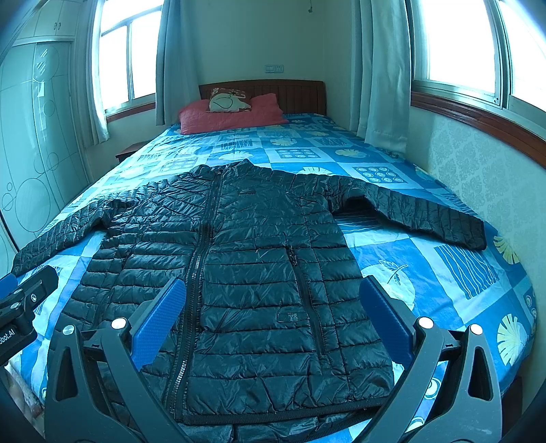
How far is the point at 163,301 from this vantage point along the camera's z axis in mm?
84

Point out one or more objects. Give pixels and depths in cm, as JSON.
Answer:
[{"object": "red pillow", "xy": [232, 117], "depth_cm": 131.4}, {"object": "wooden headboard", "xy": [293, 93], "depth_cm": 154.4}]

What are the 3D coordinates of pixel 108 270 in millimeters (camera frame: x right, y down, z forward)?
(-294, 88, 280)

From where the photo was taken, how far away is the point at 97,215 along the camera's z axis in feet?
1.31

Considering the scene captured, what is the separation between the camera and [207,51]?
51.15 inches

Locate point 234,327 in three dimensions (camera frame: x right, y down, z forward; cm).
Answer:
(-4.5, 12.6, 21.9)

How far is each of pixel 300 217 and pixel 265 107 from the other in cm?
129.0

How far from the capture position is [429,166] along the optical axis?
60.9 centimetres

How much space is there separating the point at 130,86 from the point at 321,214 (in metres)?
2.27

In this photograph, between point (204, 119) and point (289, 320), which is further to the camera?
point (204, 119)

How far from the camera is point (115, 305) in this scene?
0.22 metres

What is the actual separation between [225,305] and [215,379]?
100 millimetres

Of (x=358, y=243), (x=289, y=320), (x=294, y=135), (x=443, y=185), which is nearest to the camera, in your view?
(x=289, y=320)

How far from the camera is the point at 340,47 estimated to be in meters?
1.02

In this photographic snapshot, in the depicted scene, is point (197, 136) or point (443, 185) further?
point (197, 136)

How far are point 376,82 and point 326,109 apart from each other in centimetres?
111.2

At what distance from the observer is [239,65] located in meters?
1.42

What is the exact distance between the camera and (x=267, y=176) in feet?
1.86
